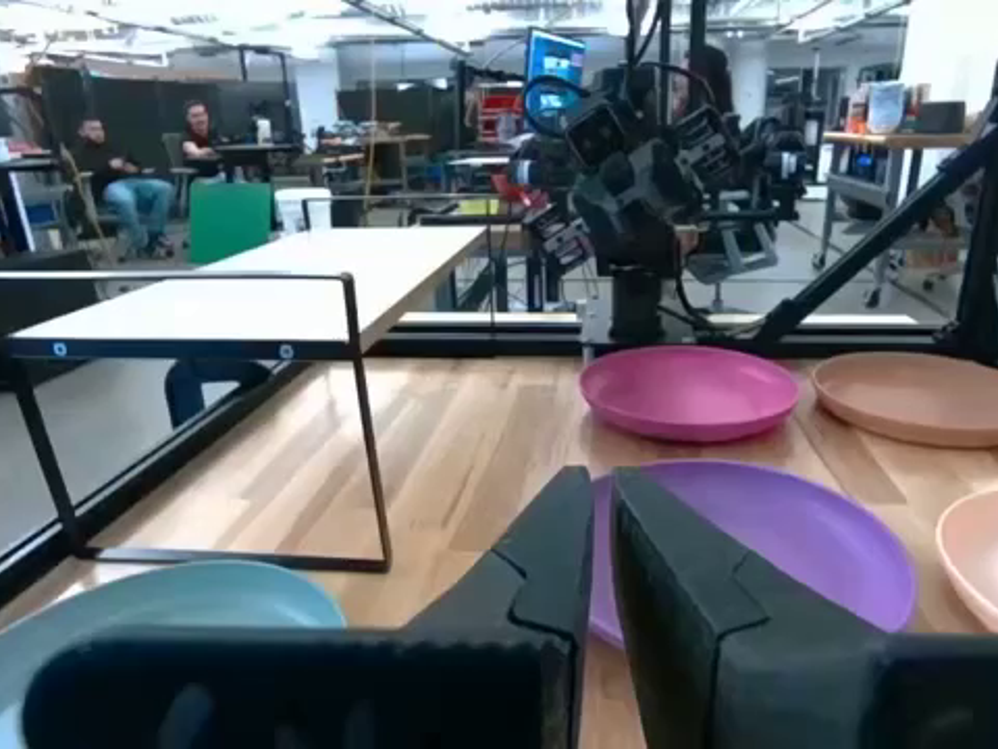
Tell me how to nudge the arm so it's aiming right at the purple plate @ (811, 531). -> 155 millimeters to the right, then 175 millimeters down.
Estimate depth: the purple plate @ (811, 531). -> 417 millimeters.
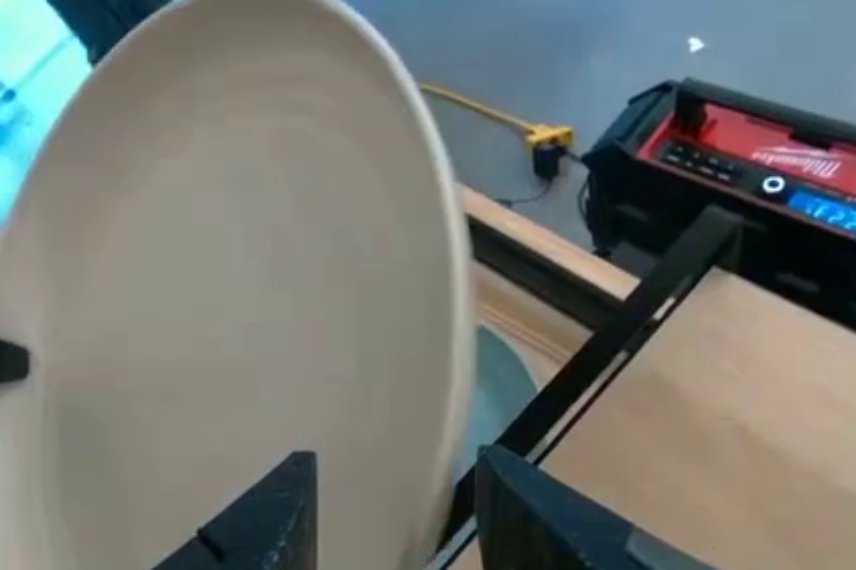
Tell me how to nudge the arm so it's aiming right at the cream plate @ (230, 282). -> 42 millimeters to the left, then 10 millimeters up.
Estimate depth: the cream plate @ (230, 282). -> 195 millimeters.
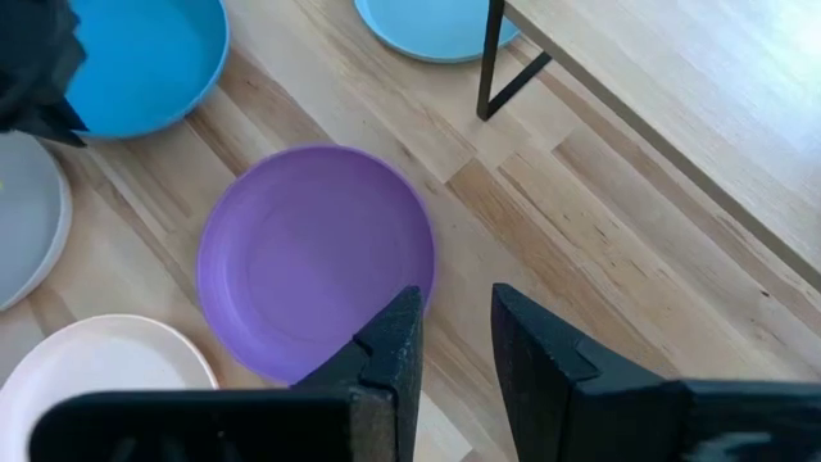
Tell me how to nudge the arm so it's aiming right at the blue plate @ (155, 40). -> 268 millimeters to the left, then 90 millimeters up.
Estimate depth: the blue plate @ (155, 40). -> 402 millimeters.
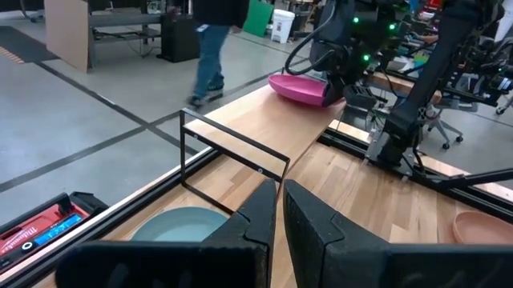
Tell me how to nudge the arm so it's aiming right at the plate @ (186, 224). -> 137 millimeters to the left, then 228 millimeters down.
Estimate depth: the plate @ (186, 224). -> 454 millimeters.
